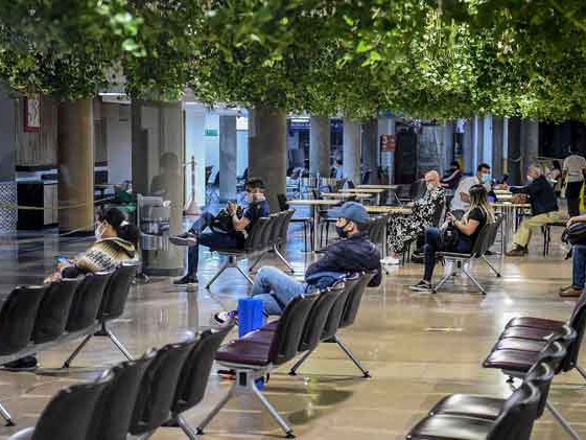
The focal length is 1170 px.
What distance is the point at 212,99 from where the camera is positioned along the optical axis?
46.0 ft

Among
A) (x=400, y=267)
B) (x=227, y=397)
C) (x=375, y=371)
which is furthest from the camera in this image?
(x=400, y=267)

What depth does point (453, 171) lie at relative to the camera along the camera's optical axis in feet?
73.7

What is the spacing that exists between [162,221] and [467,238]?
3.77 meters

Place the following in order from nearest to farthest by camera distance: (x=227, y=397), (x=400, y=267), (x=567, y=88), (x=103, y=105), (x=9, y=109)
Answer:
1. (x=227, y=397)
2. (x=567, y=88)
3. (x=400, y=267)
4. (x=9, y=109)
5. (x=103, y=105)

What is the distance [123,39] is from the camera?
4.62 m

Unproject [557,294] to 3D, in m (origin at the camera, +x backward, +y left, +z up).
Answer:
(-13.50, -3.06, -0.86)

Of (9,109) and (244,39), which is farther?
(9,109)

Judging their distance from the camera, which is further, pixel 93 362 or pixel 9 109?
pixel 9 109

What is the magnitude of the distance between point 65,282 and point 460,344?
3.89 metres

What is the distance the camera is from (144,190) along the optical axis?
14531 mm

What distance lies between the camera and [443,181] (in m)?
22.3

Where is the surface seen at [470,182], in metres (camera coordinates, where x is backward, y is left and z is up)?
(-17.63, -2.69, 0.57)

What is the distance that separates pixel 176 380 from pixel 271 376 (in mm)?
3057

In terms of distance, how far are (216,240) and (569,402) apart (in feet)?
21.7

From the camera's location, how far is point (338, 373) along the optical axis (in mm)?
8754

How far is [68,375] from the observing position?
861 centimetres

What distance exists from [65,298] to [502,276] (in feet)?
28.4

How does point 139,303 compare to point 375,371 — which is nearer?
point 375,371

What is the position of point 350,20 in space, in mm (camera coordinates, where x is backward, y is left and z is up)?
(-4666, -230, 798)

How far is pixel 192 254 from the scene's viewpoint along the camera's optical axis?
13781 mm

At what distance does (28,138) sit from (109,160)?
489 cm

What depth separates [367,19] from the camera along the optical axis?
15.2 ft
